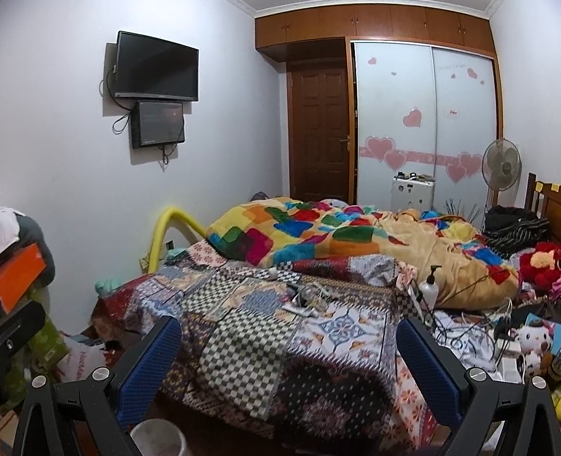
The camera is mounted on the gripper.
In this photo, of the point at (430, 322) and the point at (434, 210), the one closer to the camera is the point at (430, 322).
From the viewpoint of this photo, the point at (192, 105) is 6 ft away.
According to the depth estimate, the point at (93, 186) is 4 ft from the camera.
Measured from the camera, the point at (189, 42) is 5 ft away.
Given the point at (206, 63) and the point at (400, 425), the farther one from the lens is the point at (206, 63).
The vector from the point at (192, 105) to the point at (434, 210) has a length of 8 ft.
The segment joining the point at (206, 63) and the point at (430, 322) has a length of 7 ft.
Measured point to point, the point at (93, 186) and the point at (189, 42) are 4 ft apart.
